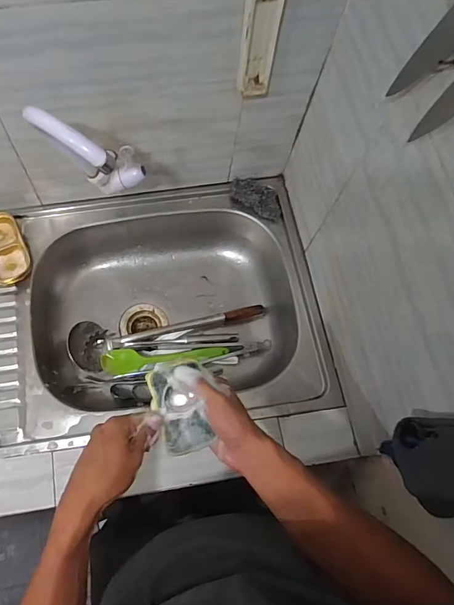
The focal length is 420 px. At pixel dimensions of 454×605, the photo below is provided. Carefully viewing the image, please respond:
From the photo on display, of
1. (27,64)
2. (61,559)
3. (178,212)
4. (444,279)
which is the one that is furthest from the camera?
(178,212)

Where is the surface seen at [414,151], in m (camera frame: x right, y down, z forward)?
(0.208, -0.169, 0.516)

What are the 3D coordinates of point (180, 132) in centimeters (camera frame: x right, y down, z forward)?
(-8.7, -29.5, 74.5)

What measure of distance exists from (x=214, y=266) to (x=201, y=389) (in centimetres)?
51.9

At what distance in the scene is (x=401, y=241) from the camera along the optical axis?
559 millimetres

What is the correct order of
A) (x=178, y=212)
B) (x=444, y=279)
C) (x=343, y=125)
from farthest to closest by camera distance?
(x=178, y=212) > (x=343, y=125) > (x=444, y=279)

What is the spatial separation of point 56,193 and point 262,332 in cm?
52.2

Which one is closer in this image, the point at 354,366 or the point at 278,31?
the point at 278,31

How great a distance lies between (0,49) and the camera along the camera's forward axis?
21.01 inches

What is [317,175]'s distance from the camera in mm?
760

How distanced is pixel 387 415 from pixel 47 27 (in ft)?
2.30

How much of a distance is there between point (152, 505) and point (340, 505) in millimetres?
844

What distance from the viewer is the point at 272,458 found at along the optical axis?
488 millimetres

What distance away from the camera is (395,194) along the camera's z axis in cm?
55.9

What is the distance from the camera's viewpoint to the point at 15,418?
2.278 ft

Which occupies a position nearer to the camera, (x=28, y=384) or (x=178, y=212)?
(x=28, y=384)

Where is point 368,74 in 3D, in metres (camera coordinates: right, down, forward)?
(0.178, -0.294, 0.587)

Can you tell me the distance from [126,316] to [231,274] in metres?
0.26

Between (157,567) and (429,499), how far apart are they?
320mm

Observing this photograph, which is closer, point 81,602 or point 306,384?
point 81,602

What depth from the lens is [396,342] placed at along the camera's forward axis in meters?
0.60

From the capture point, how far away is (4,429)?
684mm

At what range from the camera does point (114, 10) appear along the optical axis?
53.4 cm
